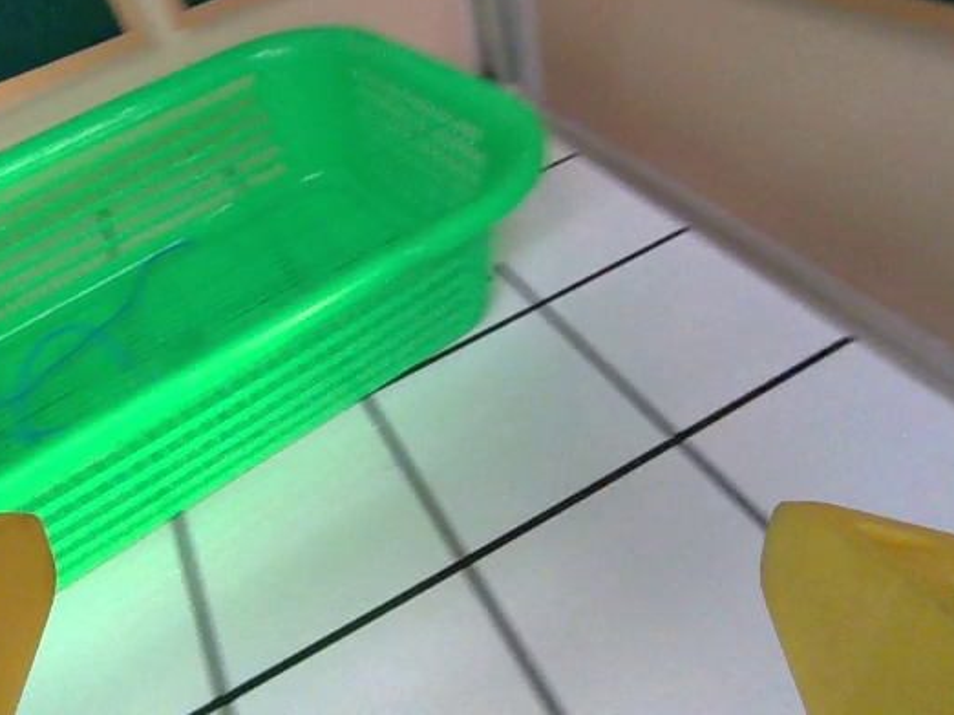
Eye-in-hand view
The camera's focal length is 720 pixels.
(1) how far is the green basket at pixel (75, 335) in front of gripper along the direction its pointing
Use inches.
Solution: 11.8 in forward.
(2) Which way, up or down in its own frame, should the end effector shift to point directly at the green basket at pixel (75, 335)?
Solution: Go down.
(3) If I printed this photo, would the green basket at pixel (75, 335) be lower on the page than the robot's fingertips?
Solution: No.
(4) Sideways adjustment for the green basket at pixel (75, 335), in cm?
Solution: It comes to 18.6 cm to the left.
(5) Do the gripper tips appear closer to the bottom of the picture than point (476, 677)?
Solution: No.
